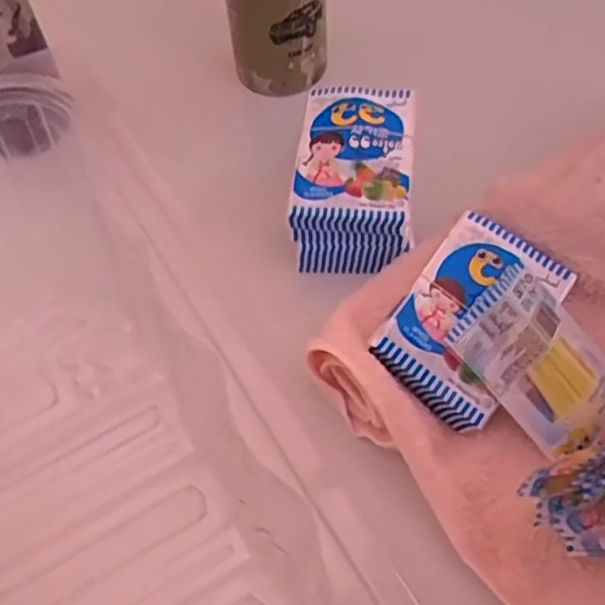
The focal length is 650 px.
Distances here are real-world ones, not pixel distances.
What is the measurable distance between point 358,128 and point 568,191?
0.412ft

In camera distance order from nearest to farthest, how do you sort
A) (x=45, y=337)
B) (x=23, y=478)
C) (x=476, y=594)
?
(x=476, y=594) → (x=23, y=478) → (x=45, y=337)

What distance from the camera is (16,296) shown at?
391 mm

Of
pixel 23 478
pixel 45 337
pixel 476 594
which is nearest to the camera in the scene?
pixel 476 594

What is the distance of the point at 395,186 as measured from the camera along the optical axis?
1.225ft

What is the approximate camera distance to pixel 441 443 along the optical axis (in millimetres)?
321

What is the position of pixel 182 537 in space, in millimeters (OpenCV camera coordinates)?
(-60, 118, 316)

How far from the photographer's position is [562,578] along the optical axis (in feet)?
0.962

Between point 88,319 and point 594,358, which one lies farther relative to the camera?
point 88,319

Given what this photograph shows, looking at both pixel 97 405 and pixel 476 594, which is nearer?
pixel 476 594

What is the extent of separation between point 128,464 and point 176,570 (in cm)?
6.2

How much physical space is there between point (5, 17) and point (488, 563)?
405 millimetres

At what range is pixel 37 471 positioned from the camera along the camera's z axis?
337 millimetres

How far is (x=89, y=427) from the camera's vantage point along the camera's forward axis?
1.144ft

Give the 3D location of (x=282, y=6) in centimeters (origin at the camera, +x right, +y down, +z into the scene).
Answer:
(-1.3, -19.1, 43.0)

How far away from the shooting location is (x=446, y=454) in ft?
1.045

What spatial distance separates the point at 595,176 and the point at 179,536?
0.299 m

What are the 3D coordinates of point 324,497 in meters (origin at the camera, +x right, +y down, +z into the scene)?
(0.011, 0.097, 0.317)

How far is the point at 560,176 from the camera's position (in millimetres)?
368

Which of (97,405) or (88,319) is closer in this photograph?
(97,405)

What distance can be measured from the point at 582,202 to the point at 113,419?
0.935 ft

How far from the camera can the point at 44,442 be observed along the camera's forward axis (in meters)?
0.346

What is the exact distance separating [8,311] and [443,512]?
10.84 inches
